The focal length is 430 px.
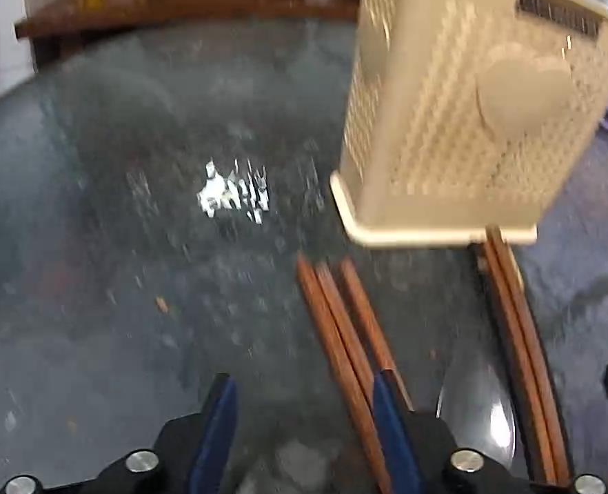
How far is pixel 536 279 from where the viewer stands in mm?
230

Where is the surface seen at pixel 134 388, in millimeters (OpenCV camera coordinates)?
(-69, 57, 156)

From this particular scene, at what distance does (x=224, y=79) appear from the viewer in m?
0.38

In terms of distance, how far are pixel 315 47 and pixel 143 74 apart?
0.21 metres

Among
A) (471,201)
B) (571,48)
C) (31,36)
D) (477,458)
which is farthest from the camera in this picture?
(31,36)

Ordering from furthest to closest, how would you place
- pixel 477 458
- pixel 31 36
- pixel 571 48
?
pixel 31 36 → pixel 571 48 → pixel 477 458

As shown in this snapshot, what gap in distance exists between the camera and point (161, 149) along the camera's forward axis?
0.917 ft

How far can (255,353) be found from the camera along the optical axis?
0.17 meters

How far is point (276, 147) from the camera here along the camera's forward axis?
29.4 cm

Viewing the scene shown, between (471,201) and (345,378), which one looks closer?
(345,378)

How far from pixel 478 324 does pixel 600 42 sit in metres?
0.16

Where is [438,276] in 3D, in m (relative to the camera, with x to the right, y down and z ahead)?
(0.073, 0.015, 0.220)

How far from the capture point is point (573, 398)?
0.17 meters

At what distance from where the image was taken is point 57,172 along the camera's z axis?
0.25 meters

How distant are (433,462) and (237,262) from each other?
5.98 inches

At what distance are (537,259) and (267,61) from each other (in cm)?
33.2

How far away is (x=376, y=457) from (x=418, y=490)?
83 mm

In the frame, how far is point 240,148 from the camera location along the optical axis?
0.29 meters

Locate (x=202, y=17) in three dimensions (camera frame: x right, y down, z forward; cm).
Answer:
(-17.7, -40.4, 65.0)

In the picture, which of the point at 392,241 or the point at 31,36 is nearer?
the point at 392,241

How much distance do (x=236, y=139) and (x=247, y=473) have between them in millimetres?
228

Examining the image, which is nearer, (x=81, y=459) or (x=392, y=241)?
(x=81, y=459)

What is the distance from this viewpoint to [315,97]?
1.199 ft
